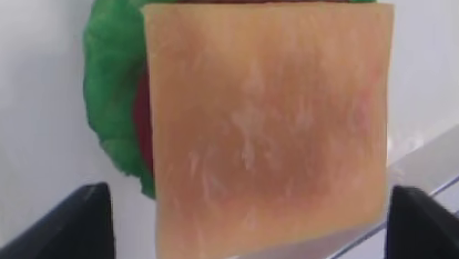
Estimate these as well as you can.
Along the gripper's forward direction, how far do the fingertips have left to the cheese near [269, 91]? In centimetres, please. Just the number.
6.1
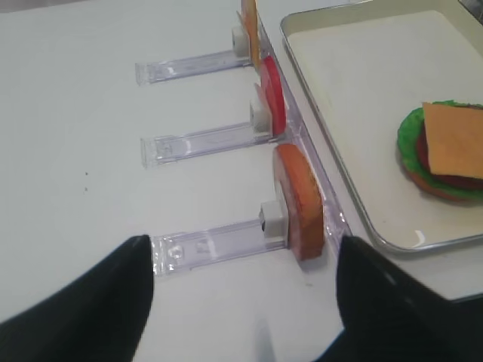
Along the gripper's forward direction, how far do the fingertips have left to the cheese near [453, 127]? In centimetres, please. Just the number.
23.2
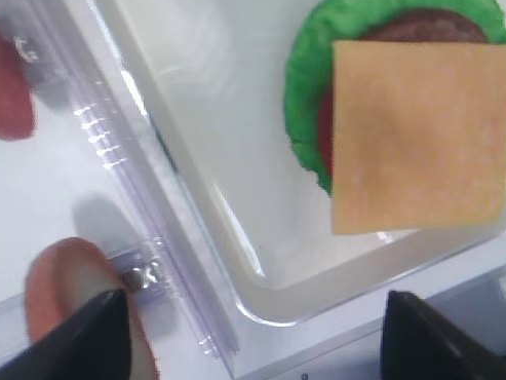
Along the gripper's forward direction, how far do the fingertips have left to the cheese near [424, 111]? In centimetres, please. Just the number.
12.0
